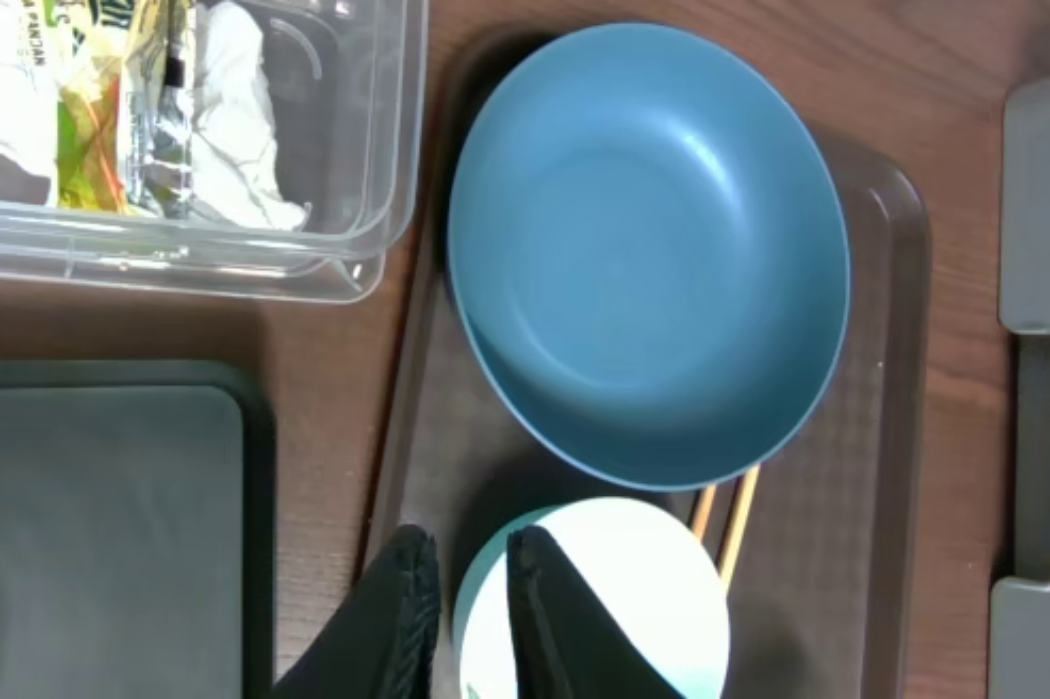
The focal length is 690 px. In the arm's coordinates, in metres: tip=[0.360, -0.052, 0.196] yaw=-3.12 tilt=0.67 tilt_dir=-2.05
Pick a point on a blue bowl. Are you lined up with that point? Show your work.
Blue bowl: pixel (646, 239)
Where the gripper would land, going straight down: (285, 451)
Offset right in the image ≈ 0.171 m
Offset up in the image ≈ 0.102 m
Image right, in the arm's axes = (cos(yaw), sin(yaw)) = (cos(-3.12), sin(-3.12)) = (-1.000, -0.022)
Image up, in the arm's axes = (-sin(yaw), cos(yaw)) = (0.022, -1.000)
Move = offset right · image right + offset up · image up = 0.171 · (-1.000, -0.022) + 0.102 · (0.022, -1.000) = (-0.169, -0.106) m
New position = tip + move = (0.360, -0.052) + (-0.169, -0.106) = (0.191, -0.158) m
Length of the move = √((-0.169)² + (-0.106)²) = 0.199 m
Lined up (within 0.02 m)? 0.199 ≥ 0.02, so no
